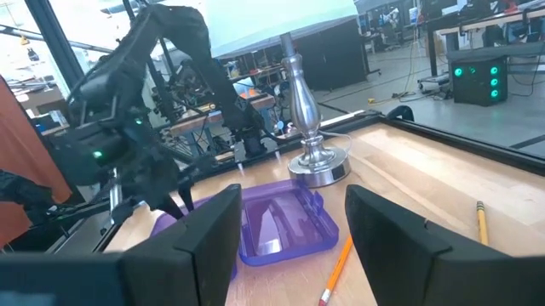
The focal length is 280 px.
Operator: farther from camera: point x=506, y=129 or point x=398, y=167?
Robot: point x=506, y=129
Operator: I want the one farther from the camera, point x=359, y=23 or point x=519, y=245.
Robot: point x=359, y=23
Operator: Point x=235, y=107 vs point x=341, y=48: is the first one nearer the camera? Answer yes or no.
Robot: yes
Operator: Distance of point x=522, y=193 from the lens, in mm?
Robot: ~356 millimeters
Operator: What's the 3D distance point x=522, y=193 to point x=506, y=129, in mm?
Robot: ~2558 millimeters
